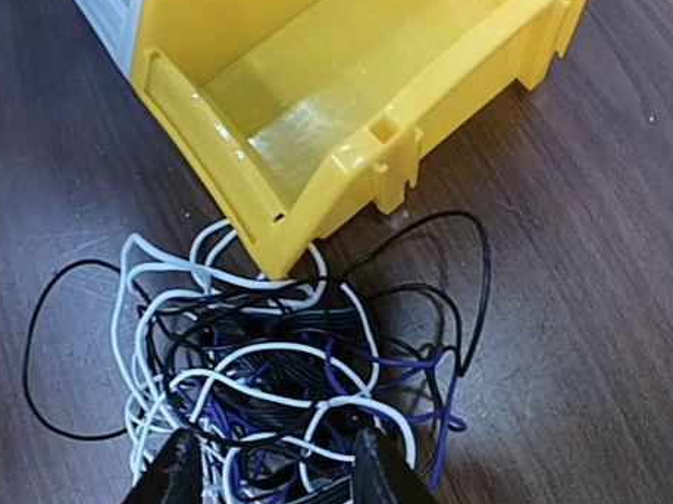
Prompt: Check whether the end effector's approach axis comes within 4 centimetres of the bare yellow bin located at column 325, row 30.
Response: nope

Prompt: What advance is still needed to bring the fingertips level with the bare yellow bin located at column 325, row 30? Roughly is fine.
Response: 0.19 metres

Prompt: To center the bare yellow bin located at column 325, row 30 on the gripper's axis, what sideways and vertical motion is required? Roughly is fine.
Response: right: 0.03 metres / up: 0.06 metres

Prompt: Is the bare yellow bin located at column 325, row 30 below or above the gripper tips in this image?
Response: above

